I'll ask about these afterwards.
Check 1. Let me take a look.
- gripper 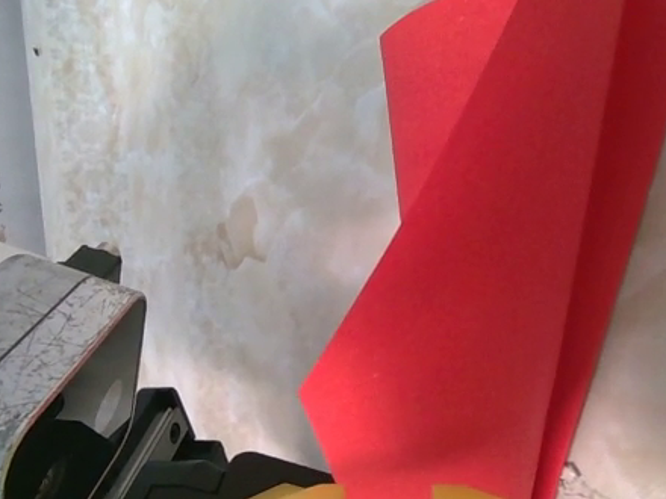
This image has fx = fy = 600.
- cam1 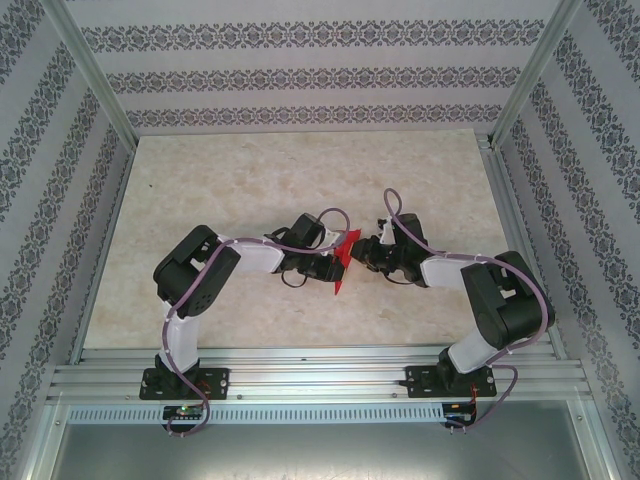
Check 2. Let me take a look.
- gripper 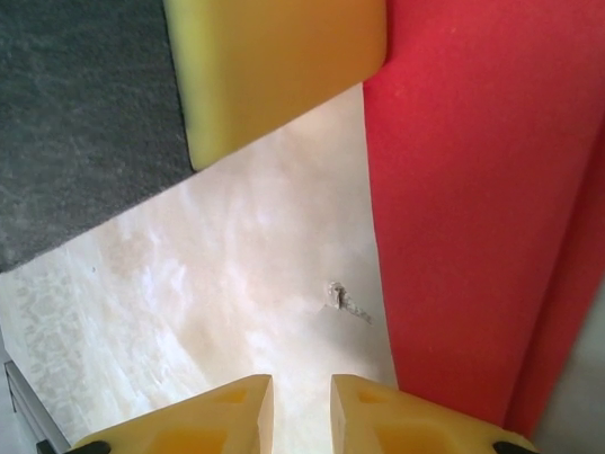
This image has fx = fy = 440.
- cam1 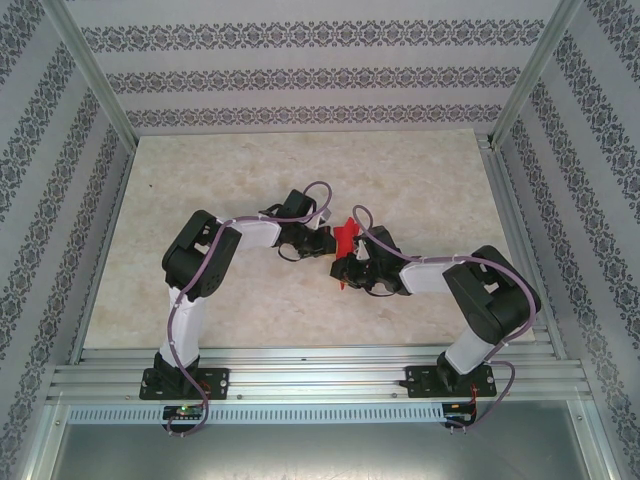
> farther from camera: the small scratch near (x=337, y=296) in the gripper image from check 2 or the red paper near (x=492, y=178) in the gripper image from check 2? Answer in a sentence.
That would be the small scratch.
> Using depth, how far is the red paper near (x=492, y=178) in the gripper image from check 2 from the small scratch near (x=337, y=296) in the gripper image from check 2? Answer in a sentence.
It's about 1.8 inches.
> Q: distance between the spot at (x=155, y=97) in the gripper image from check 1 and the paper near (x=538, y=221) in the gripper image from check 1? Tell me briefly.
approx 10.0 inches
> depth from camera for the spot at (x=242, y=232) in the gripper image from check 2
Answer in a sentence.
It's about 4.9 inches away.
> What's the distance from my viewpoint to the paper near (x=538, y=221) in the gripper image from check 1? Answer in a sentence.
It's 4.1 inches away.
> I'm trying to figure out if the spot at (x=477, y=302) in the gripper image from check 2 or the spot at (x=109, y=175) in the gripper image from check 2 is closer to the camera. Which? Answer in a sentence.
Pretty sure it's the spot at (x=109, y=175) in the gripper image from check 2.
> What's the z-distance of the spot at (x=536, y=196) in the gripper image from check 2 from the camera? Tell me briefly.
Looks like 2.6 inches.
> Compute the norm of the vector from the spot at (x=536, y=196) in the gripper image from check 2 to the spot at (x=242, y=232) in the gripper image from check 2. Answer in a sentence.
I'd say 3.1 inches.
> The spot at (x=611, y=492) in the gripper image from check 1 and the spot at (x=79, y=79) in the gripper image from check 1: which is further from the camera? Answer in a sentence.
The spot at (x=79, y=79) in the gripper image from check 1 is further away.
